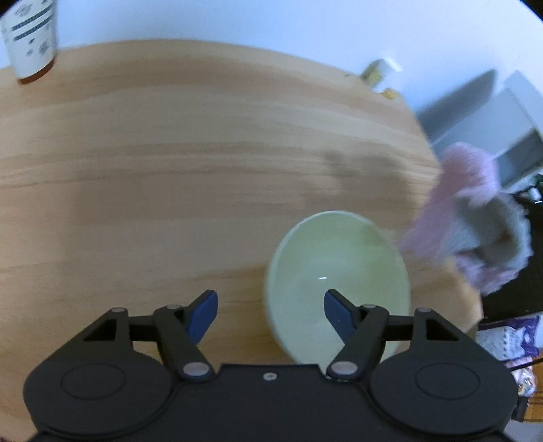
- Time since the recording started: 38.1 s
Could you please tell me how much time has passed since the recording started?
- 38.1 s have passed since the recording started.
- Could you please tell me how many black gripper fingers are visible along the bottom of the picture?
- Two fingers
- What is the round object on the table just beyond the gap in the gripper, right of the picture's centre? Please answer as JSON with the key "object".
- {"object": "pale green dish"}
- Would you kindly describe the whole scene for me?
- A black gripper reaches over a light wooden table towards a pale, greenish round dish. A patterned white container stands in the top left corner, and a blurry pinkish and grey item is on the right. Other items at the right edge are dark or out of focus.
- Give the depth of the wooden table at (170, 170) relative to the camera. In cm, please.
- 20.8 cm.
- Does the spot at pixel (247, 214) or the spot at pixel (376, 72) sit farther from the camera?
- The spot at pixel (376, 72).
